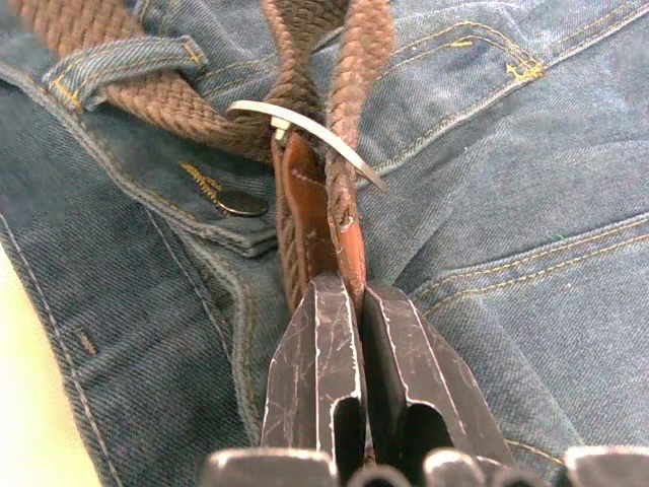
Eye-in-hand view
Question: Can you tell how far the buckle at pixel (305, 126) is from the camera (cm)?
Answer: Around 9.8 cm

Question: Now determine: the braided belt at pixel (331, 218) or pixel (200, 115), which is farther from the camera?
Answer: Pixel (200, 115)

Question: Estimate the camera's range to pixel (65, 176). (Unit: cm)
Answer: Around 12.6 cm

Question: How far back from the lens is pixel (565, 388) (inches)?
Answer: Around 4.8 in

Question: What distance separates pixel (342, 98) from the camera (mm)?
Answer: Around 101 mm

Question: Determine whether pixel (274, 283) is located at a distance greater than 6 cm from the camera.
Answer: Yes

